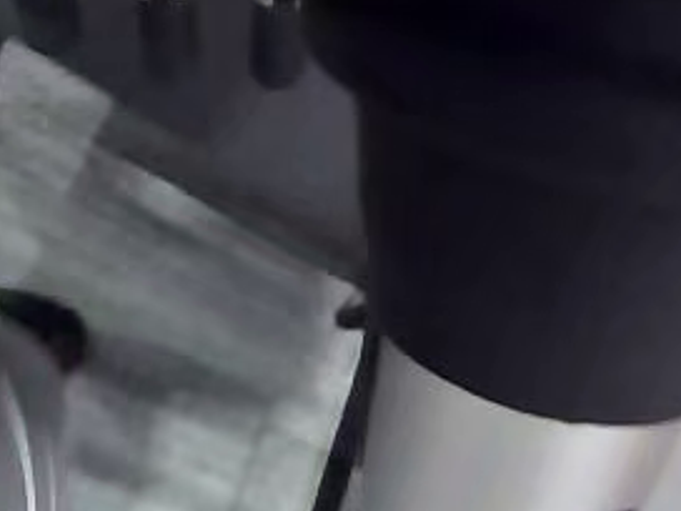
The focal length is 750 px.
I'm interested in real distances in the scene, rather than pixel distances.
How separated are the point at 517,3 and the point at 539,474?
58 mm

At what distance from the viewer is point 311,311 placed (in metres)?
0.771

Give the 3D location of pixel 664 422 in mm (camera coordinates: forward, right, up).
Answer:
(88, 36, -18)

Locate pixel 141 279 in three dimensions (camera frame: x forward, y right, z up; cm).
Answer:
(68.1, -17.9, -2.0)

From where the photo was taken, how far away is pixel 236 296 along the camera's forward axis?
729mm

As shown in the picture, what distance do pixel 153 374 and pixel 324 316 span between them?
0.184m

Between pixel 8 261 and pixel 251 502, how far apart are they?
305mm

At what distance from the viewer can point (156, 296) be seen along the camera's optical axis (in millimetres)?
686

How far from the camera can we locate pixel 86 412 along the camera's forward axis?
0.644 metres

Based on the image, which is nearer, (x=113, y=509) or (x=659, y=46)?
(x=659, y=46)

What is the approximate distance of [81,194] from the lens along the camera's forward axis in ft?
2.165

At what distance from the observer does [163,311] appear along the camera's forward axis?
688 millimetres

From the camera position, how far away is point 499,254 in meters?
0.072

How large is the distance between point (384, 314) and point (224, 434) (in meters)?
0.646

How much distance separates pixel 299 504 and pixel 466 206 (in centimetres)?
71.0

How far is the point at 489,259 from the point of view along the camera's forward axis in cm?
7.2

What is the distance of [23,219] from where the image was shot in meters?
0.630

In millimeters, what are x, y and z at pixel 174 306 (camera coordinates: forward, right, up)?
(694, -152, -45)

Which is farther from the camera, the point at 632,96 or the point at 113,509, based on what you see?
the point at 113,509

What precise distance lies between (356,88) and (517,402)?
39 millimetres
